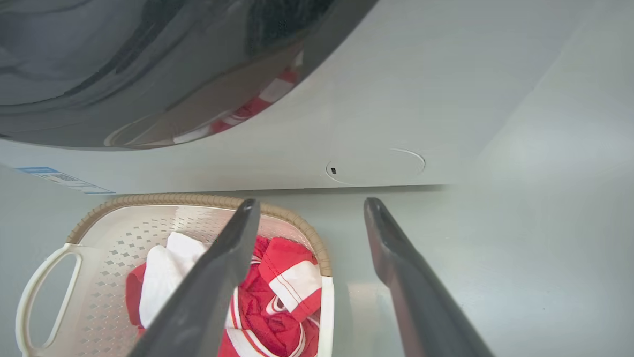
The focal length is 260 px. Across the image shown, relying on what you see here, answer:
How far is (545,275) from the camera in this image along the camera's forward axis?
28.3 centimetres

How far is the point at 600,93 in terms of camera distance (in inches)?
14.21

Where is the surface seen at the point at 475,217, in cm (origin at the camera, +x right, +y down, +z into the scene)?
(20.4, 5.0, 33.1)

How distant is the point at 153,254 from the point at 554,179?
0.50 metres

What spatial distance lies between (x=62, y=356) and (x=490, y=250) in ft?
1.52

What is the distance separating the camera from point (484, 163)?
1.176ft

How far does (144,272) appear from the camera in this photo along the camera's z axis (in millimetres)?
290

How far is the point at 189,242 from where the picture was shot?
302 millimetres

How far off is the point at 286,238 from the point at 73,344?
0.755 feet

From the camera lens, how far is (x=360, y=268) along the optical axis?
332 mm

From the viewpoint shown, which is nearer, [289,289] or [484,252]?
[289,289]

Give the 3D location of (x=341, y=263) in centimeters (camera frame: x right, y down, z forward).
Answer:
(3.3, 11.1, 33.6)

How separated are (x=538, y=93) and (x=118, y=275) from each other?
610 millimetres

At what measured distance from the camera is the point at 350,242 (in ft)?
1.15

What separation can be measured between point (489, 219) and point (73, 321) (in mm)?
474

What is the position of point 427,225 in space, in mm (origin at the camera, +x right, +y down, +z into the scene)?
(146, 62, 341)

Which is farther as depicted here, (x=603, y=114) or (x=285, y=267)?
(x=603, y=114)

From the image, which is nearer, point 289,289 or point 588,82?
point 289,289

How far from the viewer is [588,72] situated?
0.38m

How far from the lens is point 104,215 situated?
0.27 metres

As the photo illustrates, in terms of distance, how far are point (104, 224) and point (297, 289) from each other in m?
0.22
